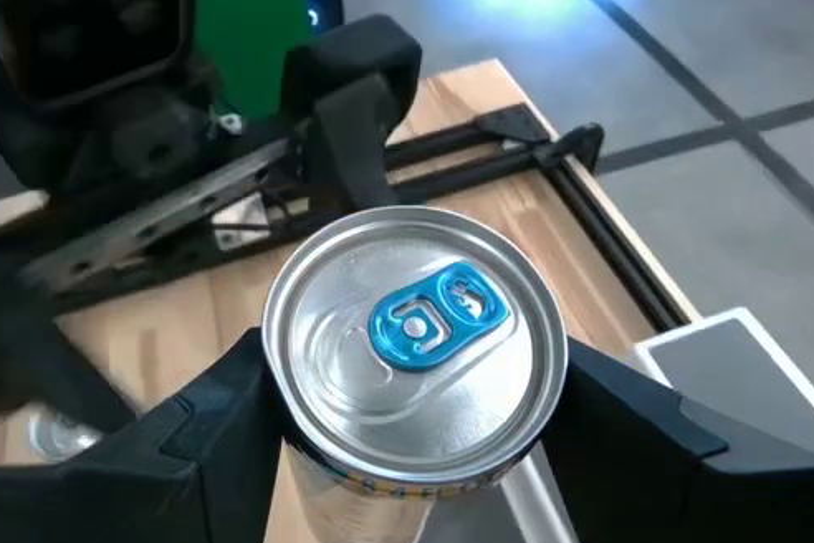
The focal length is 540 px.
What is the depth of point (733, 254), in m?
1.424
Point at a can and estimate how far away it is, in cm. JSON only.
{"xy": [416, 350], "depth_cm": 9.1}
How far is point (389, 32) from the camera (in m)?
0.176
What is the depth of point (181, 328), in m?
0.489
